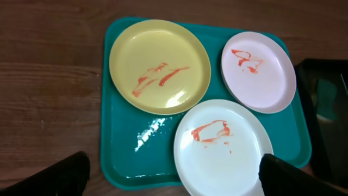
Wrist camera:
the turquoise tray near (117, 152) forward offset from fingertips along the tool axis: 143 mm
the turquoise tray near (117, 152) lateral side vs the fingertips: left
